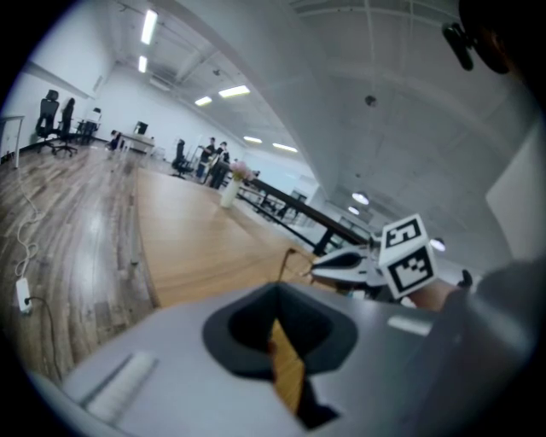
(1) which one closer to camera, pixel (248, 241) or pixel (187, 111)?
Solution: Pixel (248, 241)
(2) Could you check which is nearer to the camera, pixel (384, 239) or pixel (183, 121)?
Solution: Pixel (384, 239)
(3) Please identify which of pixel (356, 212) and pixel (238, 231) is nearest the camera.
Solution: Pixel (238, 231)
(4) From this vantage point, how far off is pixel (304, 197)?
Solution: 4.81 meters
(5) So how far is pixel (384, 239) from pixel (238, 231)?
Solution: 0.50 meters
(6) What distance is there between pixel (183, 121) and pixel (248, 241)?
Solution: 6.27 meters
